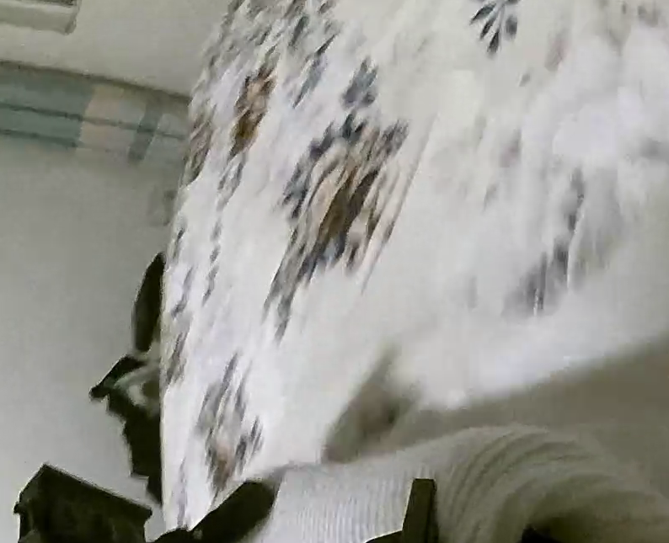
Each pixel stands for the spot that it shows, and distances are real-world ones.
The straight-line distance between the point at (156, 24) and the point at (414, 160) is 1.23 m.
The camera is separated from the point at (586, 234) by 0.24 m.
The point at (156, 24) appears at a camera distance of 1.27 m.
